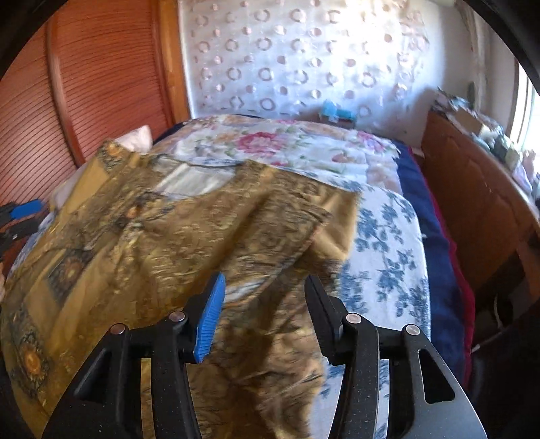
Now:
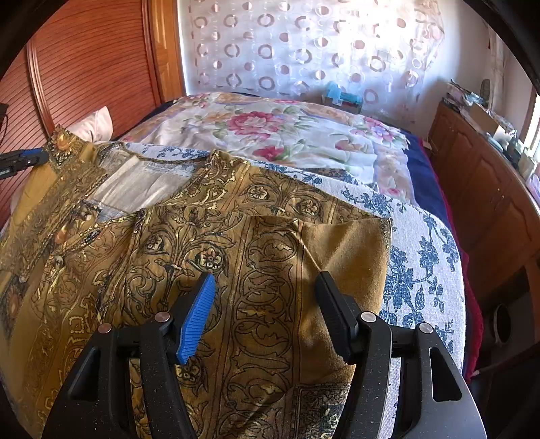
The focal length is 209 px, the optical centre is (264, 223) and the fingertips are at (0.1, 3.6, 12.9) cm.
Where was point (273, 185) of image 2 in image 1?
[288, 178]
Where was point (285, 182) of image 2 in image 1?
[295, 176]
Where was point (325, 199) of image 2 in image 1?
[319, 184]
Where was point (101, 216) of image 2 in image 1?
[169, 199]
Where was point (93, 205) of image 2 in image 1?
[159, 193]
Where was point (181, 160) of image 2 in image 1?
[223, 166]
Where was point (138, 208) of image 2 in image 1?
[200, 193]
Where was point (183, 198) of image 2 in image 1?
[233, 187]
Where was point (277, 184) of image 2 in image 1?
[291, 178]
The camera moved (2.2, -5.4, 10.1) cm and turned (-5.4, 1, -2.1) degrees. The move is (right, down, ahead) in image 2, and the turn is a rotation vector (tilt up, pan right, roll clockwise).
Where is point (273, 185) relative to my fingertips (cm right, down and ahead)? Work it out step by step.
In image 1: (288, 178)
Lens distortion: small
With the camera's turn undone = (288, 178) rotated by (5.4, -1, 2.1) degrees = (287, 158)
Shift in y = 158 - 185 = -27 px
Pixels from centre = 158 - 223 = -65 px
Depth = (focal length · move down - pixels from centre · move ahead) / shift = (209 · (-5.4) - (-65) · 10.1) / (-27) = (-1128.6 - (-656.5)) / (-27) = -472.1 / (-27) = 17.5 cm
Right of the camera = (x - centre x) · depth / focal length = (273 - 264) · 17.5 / 209 = 0.8 cm
Down from the camera = (y - centre y) · depth / focal length = (185 - 223) · 17.5 / 209 = -3.2 cm
Offset = (right, down, depth) - fingertips = (0.8, -3.2, 17.5) - (0.1, 3.6, 12.9) = (0.7, -6.8, 4.6) cm
Between the fingers? no
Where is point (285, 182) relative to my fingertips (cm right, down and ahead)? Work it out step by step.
In image 1: (295, 176)
Lens distortion: too large to triangulate
Depth ≈ 17.0 cm
Right of the camera = (x - centre x) · depth / focal length = (285 - 264) · 17.0 / 209 = 1.7 cm
Down from the camera = (y - centre y) · depth / focal length = (182 - 223) · 17.0 / 209 = -3.3 cm
Offset = (right, down, depth) - fingertips = (1.7, -3.3, 17.0) - (0.1, 3.6, 12.9) = (1.6, -6.9, 4.1) cm
Between the fingers? no
